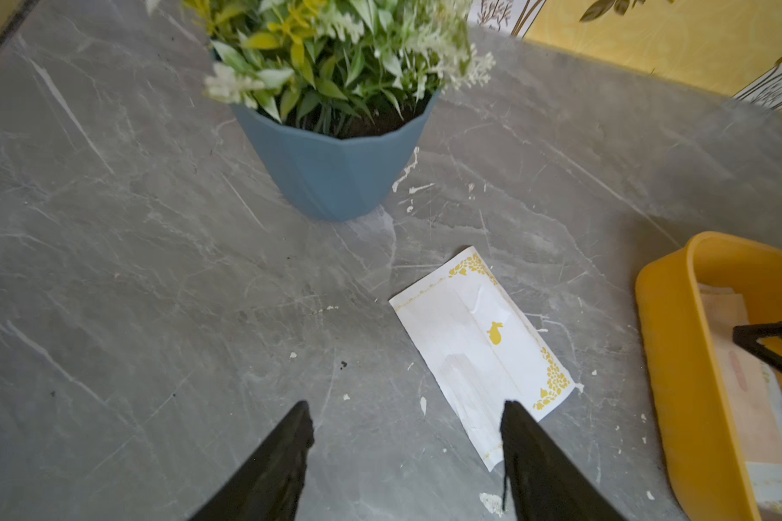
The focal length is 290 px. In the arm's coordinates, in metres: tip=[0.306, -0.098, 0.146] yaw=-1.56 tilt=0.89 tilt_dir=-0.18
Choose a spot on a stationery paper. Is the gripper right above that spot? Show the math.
Stationery paper: pixel (492, 362)
Spot straight below the gripper: (363, 398)
Error right in the picture ~ 0.105 m
Error up in the picture ~ 0.024 m
Picture right, in the arm's axes = (cos(yaw), sin(yaw)) = (cos(-1.56), sin(-1.56)) = (0.011, -1.000)
Picture up, in the arm's axes = (-sin(yaw), cos(yaw)) = (1.000, 0.011)
Move = error right * picture right + error up * picture up = 0.105 * (0.011, -1.000) + 0.024 * (1.000, 0.011) = (0.025, -0.105) m
Goal = tip + move = (0.306, -0.098) + (0.025, -0.105) = (0.331, -0.203) m
Distance to move = sqrt(0.025**2 + (-0.105)**2) = 0.108 m
Lined up (within 0.02 m)? 0.108 >= 0.02, so no
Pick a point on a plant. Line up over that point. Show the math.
Plant: pixel (329, 64)
Spot straight below the gripper: (363, 398)
Error right in the picture ~ -0.036 m
Error up in the picture ~ 0.132 m
Picture right, in the arm's axes = (cos(yaw), sin(yaw)) = (cos(-1.56), sin(-1.56)) = (0.011, -1.000)
Picture up, in the arm's axes = (-sin(yaw), cos(yaw)) = (1.000, 0.011)
Move = error right * picture right + error up * picture up = -0.036 * (0.011, -1.000) + 0.132 * (1.000, 0.011) = (0.132, 0.037) m
Goal = tip + move = (0.306, -0.098) + (0.132, 0.037) = (0.438, -0.061) m
Distance to move = sqrt(0.132**2 + 0.037**2) = 0.137 m
Already lined up (within 0.02 m)? 0.137 >= 0.02, so no
